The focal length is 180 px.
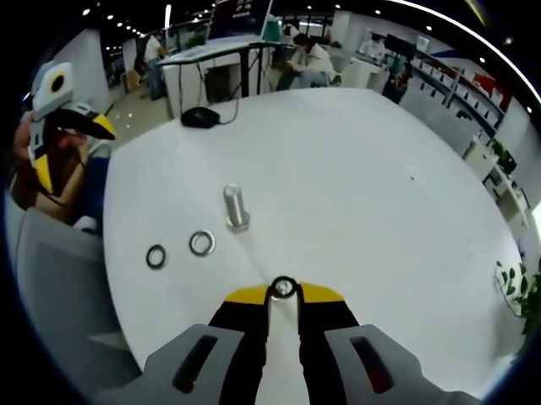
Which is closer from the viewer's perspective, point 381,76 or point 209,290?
point 209,290

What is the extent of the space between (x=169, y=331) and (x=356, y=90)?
986 mm

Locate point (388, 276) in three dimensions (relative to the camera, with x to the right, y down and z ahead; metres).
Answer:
(0.153, 0.098, 0.197)

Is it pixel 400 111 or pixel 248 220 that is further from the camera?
pixel 400 111

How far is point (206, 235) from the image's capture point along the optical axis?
217 mm

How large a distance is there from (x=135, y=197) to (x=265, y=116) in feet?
1.13

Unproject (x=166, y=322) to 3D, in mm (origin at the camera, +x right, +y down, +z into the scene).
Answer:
(-130, 139, 146)

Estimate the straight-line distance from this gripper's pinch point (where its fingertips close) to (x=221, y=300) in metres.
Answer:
0.09

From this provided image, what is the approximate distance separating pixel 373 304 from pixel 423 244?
15.0cm

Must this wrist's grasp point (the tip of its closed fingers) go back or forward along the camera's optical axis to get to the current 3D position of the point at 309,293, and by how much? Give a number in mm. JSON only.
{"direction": "back", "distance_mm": 37}

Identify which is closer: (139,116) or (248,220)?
(248,220)

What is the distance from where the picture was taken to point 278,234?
226 millimetres

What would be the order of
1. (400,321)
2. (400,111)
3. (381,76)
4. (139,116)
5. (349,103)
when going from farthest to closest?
(381,76) → (139,116) → (400,111) → (349,103) → (400,321)

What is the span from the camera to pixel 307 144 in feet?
1.12

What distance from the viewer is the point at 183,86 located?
140.1cm

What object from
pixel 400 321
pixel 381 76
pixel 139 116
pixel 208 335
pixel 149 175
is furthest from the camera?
pixel 381 76

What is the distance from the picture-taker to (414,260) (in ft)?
0.69

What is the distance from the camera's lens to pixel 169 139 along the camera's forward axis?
1.113 feet

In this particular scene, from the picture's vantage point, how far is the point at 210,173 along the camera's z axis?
0.28m

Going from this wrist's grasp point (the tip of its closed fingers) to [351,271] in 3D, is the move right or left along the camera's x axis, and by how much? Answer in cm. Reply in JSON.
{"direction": "right", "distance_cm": 9.0}

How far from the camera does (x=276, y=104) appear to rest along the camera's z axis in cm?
45.3

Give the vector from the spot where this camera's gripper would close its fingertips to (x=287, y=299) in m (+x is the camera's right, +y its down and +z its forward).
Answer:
(0.008, 0.044, 0.053)

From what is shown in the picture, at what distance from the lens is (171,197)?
0.814 ft

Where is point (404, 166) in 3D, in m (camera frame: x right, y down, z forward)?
(0.304, -0.091, 0.341)

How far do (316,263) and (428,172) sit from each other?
0.42 metres

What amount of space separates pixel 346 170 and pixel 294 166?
96 millimetres

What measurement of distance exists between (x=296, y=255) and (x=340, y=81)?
2.29 meters
